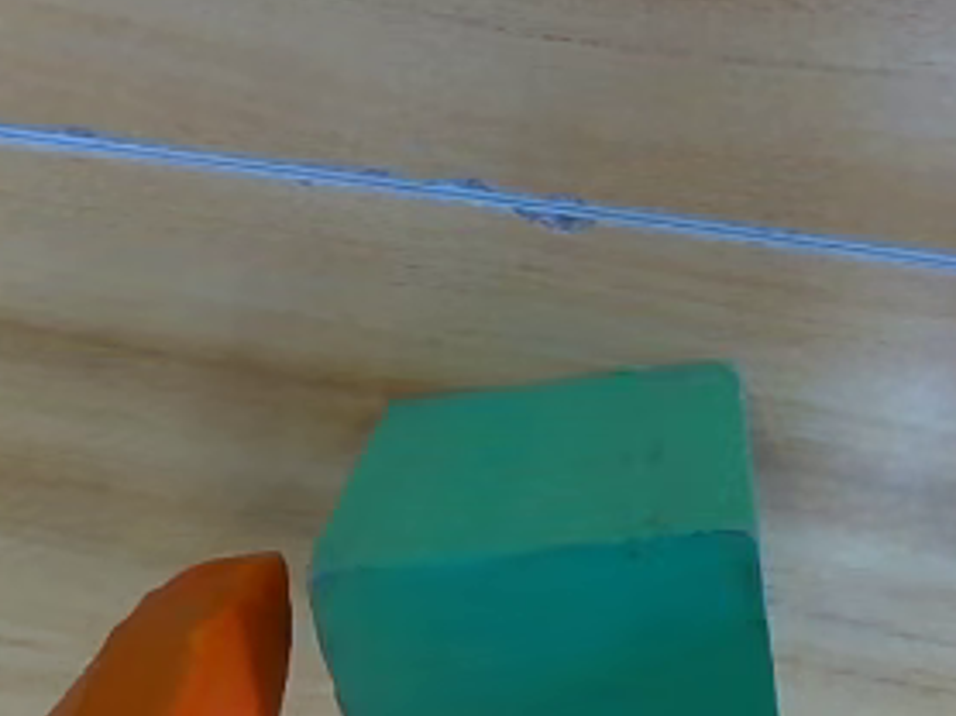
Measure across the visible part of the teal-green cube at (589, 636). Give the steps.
True size ≈ 3.9 cm
Edges: (333, 666), (763, 617)
Size in pixels = √((763 - 333)² + (666 - 617)²) = 433 px
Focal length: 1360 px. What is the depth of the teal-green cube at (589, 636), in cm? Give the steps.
Depth = focal length × true size / size in pixels = 1360 × 3.9 / 433 = 12.2 cm
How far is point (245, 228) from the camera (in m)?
0.147
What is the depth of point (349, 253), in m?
0.148
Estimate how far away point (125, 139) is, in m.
0.143
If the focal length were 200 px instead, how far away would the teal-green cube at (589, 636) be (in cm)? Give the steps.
Depth = focal length × true size / size in pixels = 200 × 3.9 / 433 = 1.8 cm
